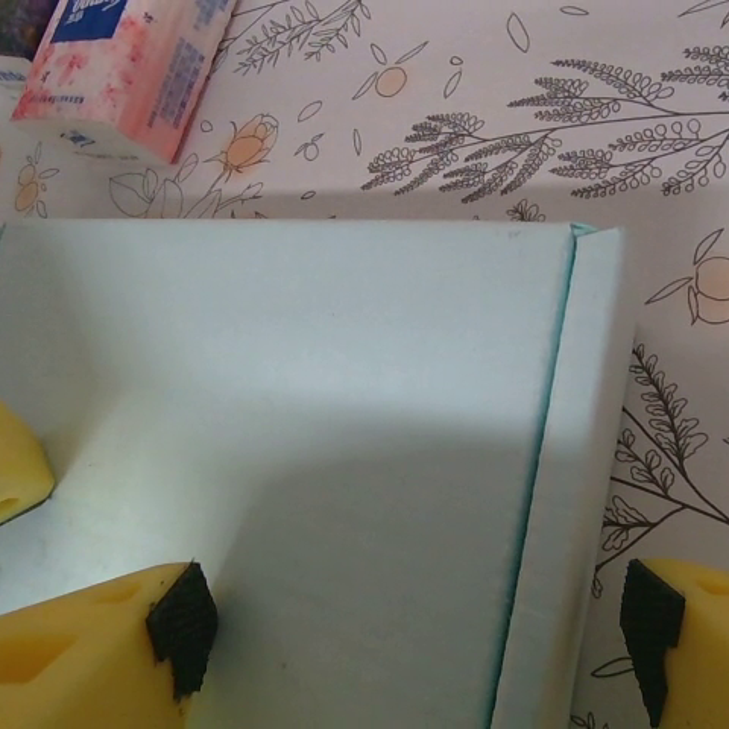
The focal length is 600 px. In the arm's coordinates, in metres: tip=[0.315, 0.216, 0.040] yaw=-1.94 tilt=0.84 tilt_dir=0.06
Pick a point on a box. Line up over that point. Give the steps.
Box: pixel (301, 410)
Where the gripper would land: (419, 590)
Error right in the image: about -0.014 m
Error up in the image: about 0.028 m
Image right, in the arm's axes = (cos(yaw), sin(yaw)) = (cos(-1.94), sin(-1.94)) = (-0.361, -0.933)
Image up, in the arm's axes = (-sin(yaw), cos(yaw)) = (0.933, -0.361)
Move = error right * image right + error up * image up = -0.014 * (-0.361, -0.933) + 0.028 * (0.933, -0.361) = (0.031, 0.003) m
New position = tip + move = (0.315, 0.216) + (0.031, 0.003) = (0.346, 0.219) m
Distance to move = sqrt(0.031^2 + 0.003^2) = 0.031 m
Lined up already (within 0.02 m)? 0.031 >= 0.02, so no
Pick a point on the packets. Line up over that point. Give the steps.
Packets: pixel (126, 69)
Where the gripper would land: (419, 590)
Error right in the image: about -0.086 m
Error up in the image: about 0.136 m
Image right, in the arm's axes = (cos(yaw), sin(yaw)) = (cos(-1.94), sin(-1.94)) = (-0.361, -0.933)
Image up, in the arm's axes = (-sin(yaw), cos(yaw)) = (0.933, -0.361)
Move = error right * image right + error up * image up = -0.086 * (-0.361, -0.933) + 0.136 * (0.933, -0.361) = (0.158, 0.031) m
New position = tip + move = (0.315, 0.216) + (0.158, 0.031) = (0.473, 0.247) m
Distance to move = sqrt(0.158^2 + 0.031^2) = 0.161 m
Lined up already (within 0.02 m)? 0.161 >= 0.02, so no
